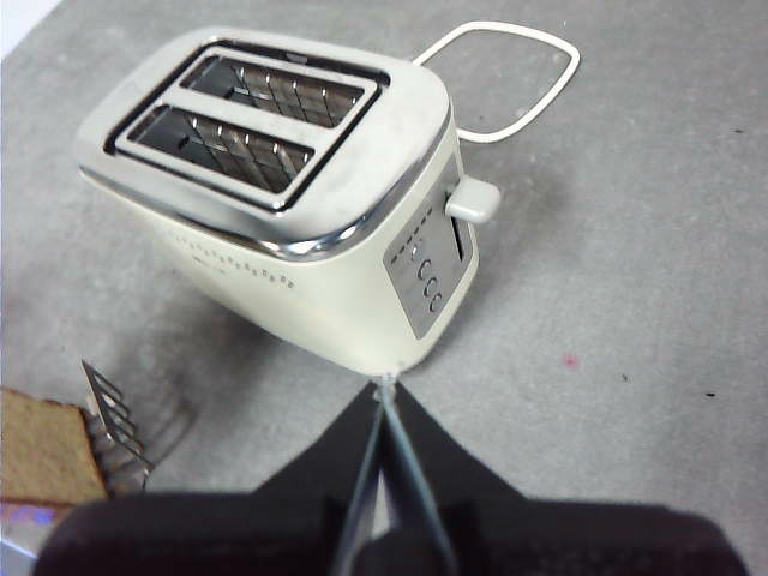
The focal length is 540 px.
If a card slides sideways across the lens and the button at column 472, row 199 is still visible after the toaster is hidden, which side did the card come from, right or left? left
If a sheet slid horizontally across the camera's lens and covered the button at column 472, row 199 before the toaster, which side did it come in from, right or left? right
